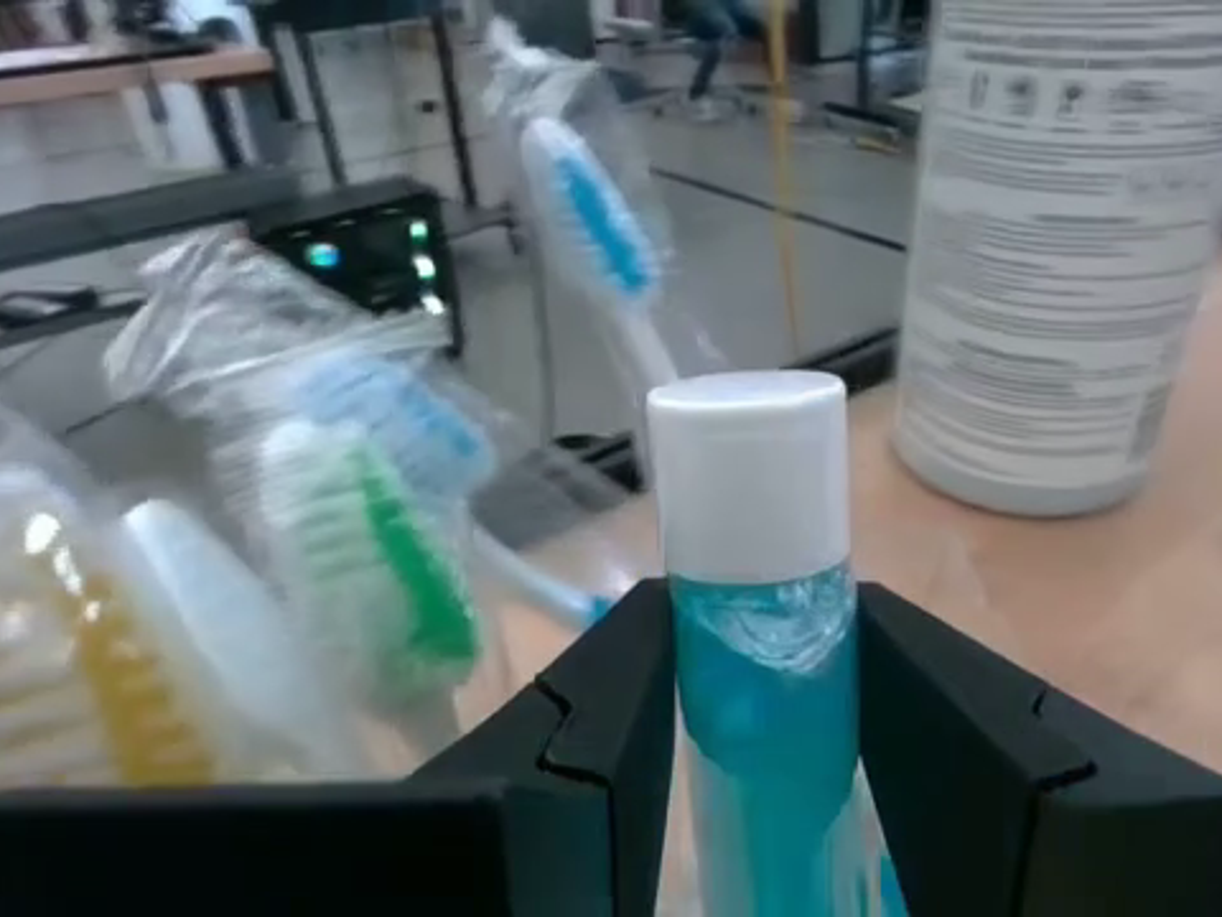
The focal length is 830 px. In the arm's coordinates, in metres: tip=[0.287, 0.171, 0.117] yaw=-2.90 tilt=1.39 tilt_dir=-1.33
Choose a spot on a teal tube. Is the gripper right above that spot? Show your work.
Teal tube: at (752, 635)
Where the gripper would land: (760, 610)
Error right in the image: about -0.002 m
Error up in the image: about -0.017 m
Image right, in the arm's axes = (cos(yaw), sin(yaw)) = (cos(-2.90), sin(-2.90)) = (-0.971, -0.239)
Image up, in the arm's axes = (-sin(yaw), cos(yaw)) = (0.239, -0.971)
Move = error right * image right + error up * image up = -0.002 * (-0.971, -0.239) + (-0.017) * (0.239, -0.971) = (-0.002, 0.017) m
Target = tip + move = (0.287, 0.171) + (-0.002, 0.017) = (0.285, 0.188) m
Distance to move = sqrt((-0.002)^2 + 0.017^2) = 0.017 m
Lined up (within 0.02 m)? 0.017 < 0.02, so yes
